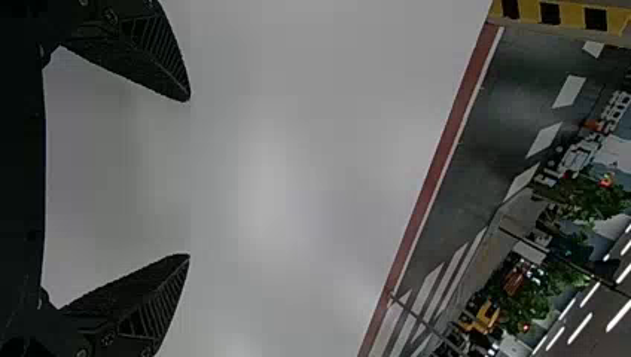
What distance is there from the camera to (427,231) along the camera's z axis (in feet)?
11.81

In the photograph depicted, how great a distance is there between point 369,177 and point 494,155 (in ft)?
14.37

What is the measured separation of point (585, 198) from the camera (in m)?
7.54

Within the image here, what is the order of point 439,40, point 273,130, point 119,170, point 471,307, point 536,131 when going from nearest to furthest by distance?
point 119,170 → point 273,130 → point 439,40 → point 536,131 → point 471,307

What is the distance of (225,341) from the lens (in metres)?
0.37

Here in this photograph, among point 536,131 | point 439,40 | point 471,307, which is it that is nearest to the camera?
point 439,40

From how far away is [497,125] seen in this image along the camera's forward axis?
12.063 ft

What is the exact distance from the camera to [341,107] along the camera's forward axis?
32.3 centimetres

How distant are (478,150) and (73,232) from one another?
3.94m

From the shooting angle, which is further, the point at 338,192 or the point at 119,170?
the point at 338,192

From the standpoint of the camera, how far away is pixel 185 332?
31.3 centimetres

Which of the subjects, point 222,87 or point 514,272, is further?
point 514,272

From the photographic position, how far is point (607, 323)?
679.1 centimetres

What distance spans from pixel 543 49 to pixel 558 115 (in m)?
3.38

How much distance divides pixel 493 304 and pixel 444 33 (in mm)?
10592

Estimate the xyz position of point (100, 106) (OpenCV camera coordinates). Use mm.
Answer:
(-122, -40, 181)

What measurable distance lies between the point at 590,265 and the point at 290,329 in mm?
6870

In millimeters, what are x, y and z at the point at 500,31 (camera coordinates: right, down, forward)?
(1478, -1162, 2550)

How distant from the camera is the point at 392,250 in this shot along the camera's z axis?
602mm

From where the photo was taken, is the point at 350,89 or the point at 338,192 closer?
the point at 350,89

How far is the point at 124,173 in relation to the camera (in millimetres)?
206

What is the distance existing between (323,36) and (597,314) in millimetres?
10413

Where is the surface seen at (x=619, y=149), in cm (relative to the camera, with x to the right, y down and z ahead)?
(931.4, -85.1, 978.2)
